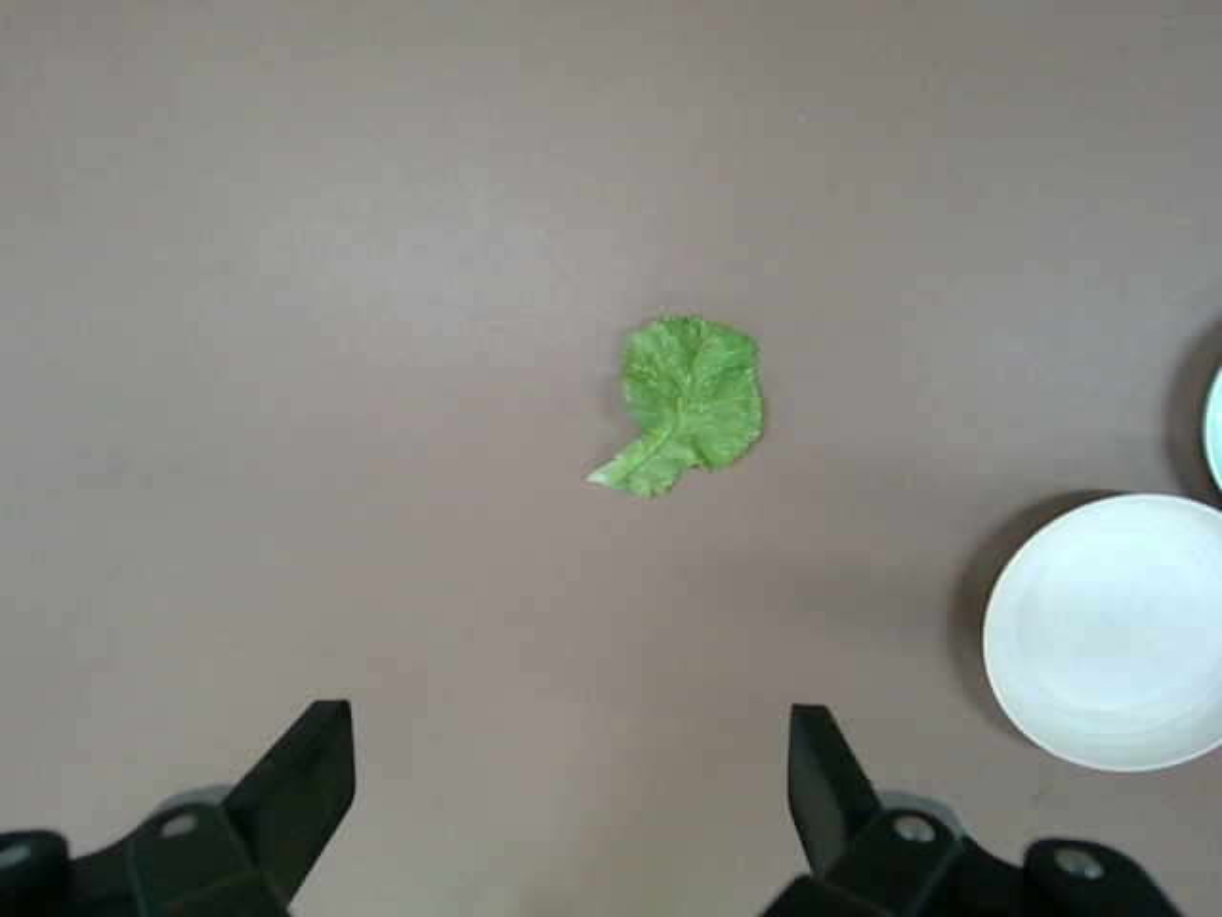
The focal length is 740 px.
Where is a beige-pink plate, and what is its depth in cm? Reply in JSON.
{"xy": [1117, 633], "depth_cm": 58.3}
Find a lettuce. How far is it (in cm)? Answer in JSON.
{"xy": [682, 405], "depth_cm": 59.5}
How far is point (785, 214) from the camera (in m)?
0.578
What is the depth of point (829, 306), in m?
0.584
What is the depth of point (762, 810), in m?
0.641
